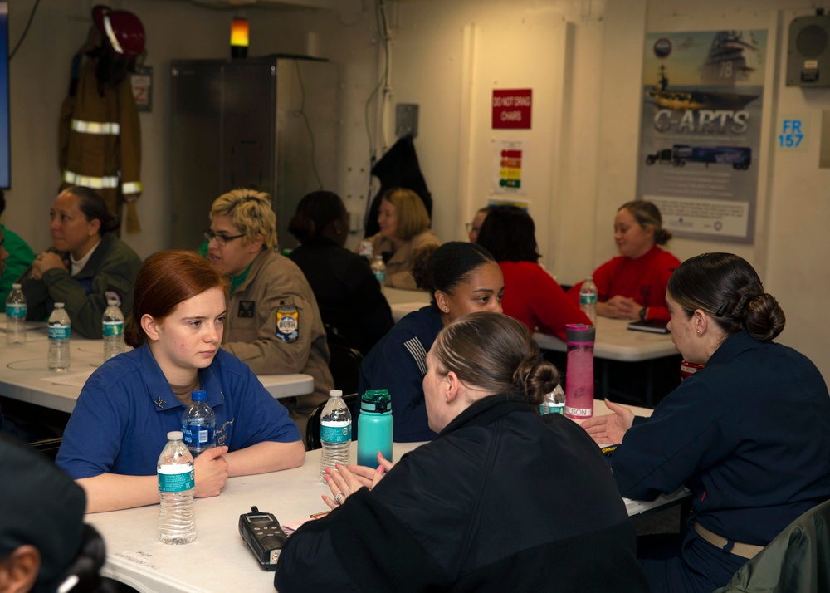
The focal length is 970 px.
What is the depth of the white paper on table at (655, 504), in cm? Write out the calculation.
Opposite edges: (625, 507), (691, 494)
True size ≈ 16.7 cm
Size in the image = sqrt((691 - 625)^2 + (507 - 494)^2) = 67 px
Distance = focal length * true size / size in the image = 970 * 16.7 / 67 = 241.8 cm
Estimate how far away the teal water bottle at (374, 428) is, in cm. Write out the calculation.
Opposite edges: (376, 389), (373, 468)
True size ≈ 20.0 cm
Size in the image = sqrt((376 - 373)^2 + (468 - 389)^2) = 79 px
Distance = focal length * true size / size in the image = 970 * 20.0 / 79 = 245.6 cm
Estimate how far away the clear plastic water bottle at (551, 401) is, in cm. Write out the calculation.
Opposite edges: (559, 383), (559, 414)
True size ≈ 9.7 cm
Size in the image = 414 - 383 = 31 px
Distance = focal length * true size / size in the image = 970 * 9.7 / 31 = 303.5 cm
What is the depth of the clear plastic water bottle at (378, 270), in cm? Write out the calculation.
Opposite edges: (376, 255), (382, 285)
True size ≈ 19.9 cm
Size in the image = sqrt((382 - 376)^2 + (285 - 255)^2) = 31 px
Distance = focal length * true size / size in the image = 970 * 19.9 / 31 = 622.7 cm
